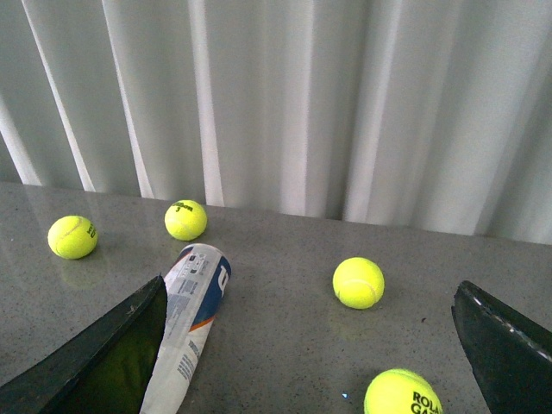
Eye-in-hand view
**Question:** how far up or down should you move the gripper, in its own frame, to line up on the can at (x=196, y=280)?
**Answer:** 206 millimeters down.

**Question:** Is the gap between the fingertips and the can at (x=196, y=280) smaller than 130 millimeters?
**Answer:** No.

